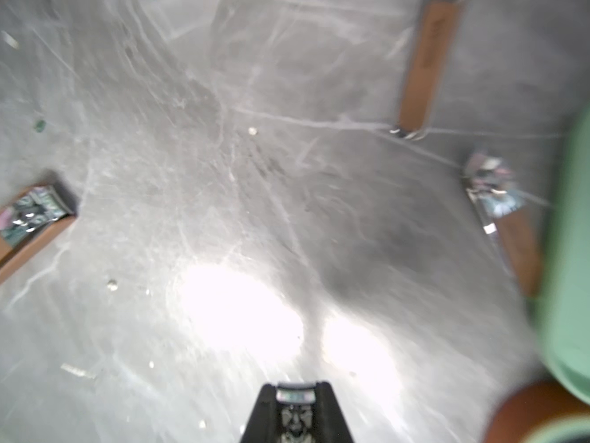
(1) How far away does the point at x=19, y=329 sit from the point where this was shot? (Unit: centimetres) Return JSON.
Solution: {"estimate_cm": 14.3}
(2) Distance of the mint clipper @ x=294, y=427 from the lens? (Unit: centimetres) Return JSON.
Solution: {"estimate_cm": 8.4}
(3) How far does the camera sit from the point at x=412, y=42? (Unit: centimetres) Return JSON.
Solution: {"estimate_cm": 10.9}
